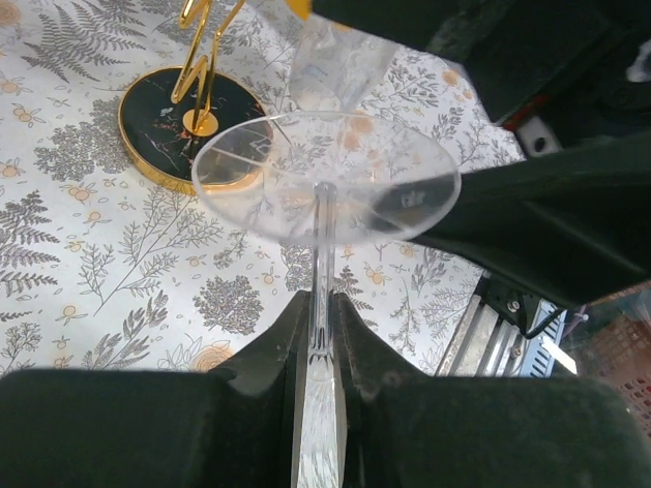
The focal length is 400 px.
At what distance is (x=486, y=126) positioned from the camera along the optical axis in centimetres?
63.8

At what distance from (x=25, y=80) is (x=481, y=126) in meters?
0.591

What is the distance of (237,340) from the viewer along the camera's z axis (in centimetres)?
36.2

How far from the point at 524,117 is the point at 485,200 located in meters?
0.088

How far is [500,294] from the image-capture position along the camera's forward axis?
491 millimetres

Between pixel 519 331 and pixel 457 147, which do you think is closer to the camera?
pixel 519 331

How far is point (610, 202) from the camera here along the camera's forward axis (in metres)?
0.094

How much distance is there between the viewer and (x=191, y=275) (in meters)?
0.372

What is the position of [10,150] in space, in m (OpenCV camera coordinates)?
(-0.283, -0.084, 0.359)

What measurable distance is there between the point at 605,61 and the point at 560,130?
26 millimetres

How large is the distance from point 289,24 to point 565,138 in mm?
515

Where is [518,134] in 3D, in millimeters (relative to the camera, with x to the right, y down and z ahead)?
(79, -45, 164)

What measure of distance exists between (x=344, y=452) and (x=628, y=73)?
0.496 ft

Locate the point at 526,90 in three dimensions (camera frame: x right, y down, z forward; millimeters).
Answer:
(76, -58, 152)

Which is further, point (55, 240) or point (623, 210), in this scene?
point (55, 240)

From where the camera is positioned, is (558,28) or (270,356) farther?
(558,28)

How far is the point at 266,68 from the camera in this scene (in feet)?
1.691

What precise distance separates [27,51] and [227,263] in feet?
0.974

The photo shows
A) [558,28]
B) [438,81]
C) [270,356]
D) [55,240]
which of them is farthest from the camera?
[438,81]

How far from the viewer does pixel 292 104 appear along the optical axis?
49.6cm

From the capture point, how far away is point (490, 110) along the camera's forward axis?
0.542 ft

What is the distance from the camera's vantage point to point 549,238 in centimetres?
10.6

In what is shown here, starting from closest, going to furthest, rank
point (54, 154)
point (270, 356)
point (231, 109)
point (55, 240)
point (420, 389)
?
point (420, 389), point (270, 356), point (55, 240), point (54, 154), point (231, 109)
